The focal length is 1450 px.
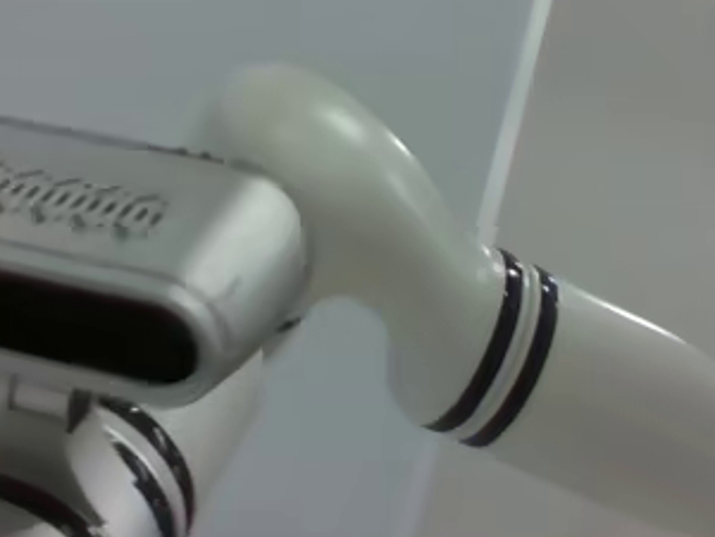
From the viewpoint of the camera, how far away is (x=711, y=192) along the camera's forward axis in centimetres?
198.6

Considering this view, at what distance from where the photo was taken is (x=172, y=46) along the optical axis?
0.936m

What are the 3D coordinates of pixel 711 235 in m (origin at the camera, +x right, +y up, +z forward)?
(0.471, 0.046, 1.970)

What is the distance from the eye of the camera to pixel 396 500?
0.867 meters

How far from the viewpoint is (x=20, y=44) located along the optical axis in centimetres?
94.2

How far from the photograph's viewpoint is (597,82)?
202.4 cm

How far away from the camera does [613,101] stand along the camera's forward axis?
79.41 inches

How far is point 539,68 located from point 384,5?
44.34 inches

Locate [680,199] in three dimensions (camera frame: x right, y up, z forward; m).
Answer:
(0.434, 0.094, 1.983)

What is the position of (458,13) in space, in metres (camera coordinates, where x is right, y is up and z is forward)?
(0.066, 0.166, 0.938)

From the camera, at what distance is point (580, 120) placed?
2012 mm

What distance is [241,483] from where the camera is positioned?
86.0cm

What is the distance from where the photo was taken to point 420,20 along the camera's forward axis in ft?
3.072
